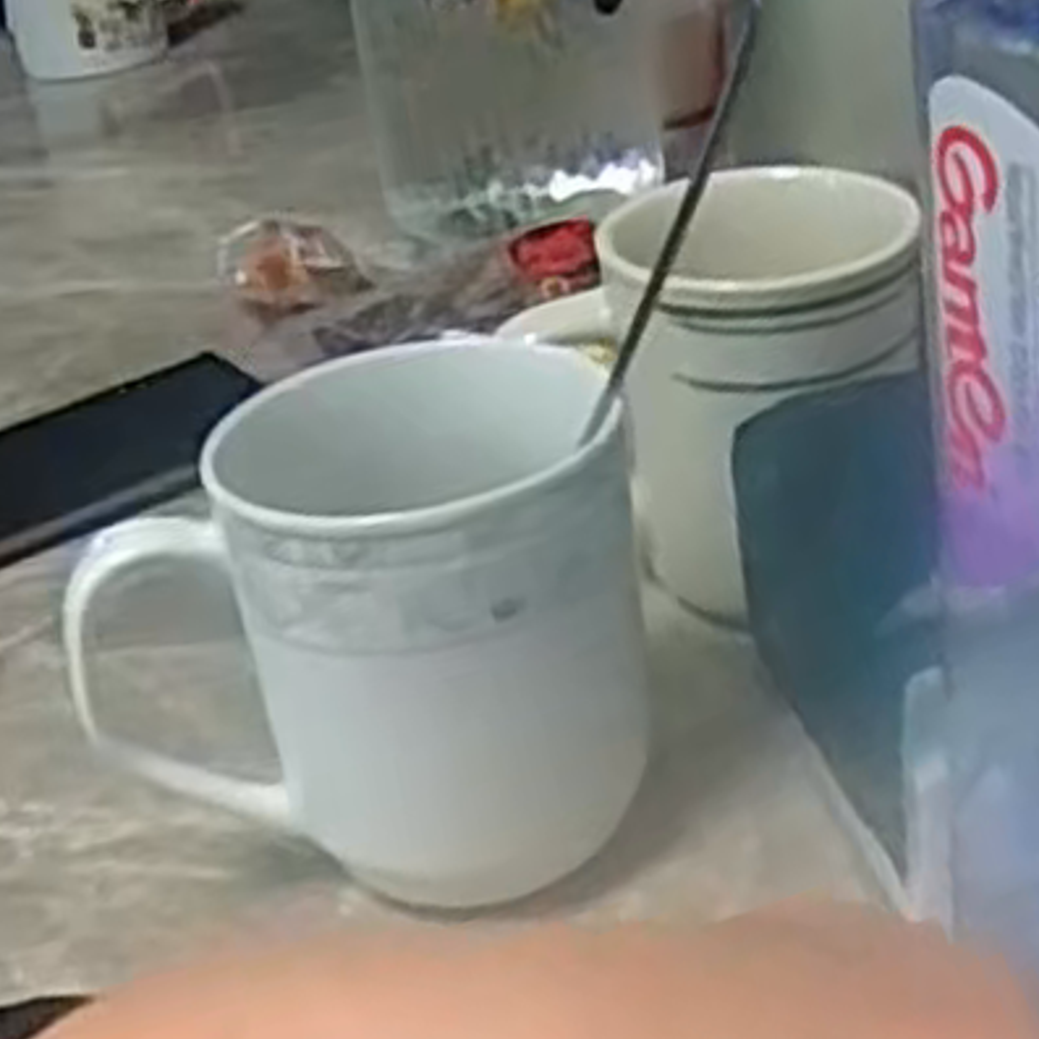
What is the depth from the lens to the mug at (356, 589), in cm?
37.9
